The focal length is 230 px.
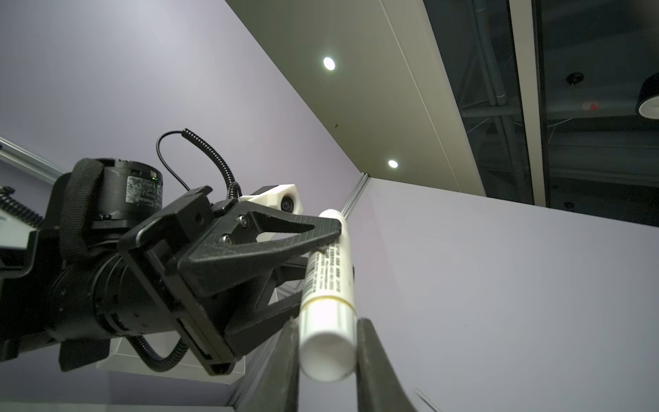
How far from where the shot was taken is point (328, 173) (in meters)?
0.88

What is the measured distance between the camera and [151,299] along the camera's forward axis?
132mm

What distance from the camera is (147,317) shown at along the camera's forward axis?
136 millimetres

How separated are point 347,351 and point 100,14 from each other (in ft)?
2.42

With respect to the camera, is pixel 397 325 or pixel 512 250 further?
pixel 397 325

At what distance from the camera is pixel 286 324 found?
0.09 meters

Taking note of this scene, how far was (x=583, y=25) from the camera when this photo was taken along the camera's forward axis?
5.341ft

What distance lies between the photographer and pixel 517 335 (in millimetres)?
479

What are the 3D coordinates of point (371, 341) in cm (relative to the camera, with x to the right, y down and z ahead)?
(1.6, 4.5, 7.9)

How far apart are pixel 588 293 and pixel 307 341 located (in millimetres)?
647

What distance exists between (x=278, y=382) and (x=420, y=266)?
697 millimetres

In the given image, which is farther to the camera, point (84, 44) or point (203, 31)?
point (203, 31)

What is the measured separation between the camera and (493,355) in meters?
0.49

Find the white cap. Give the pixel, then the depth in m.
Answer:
(326, 342), 0.076 m

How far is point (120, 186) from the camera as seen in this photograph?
0.17m

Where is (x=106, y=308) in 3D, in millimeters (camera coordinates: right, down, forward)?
(-132, 60, 140)

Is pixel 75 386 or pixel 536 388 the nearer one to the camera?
pixel 536 388

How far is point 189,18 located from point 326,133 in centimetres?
47.8
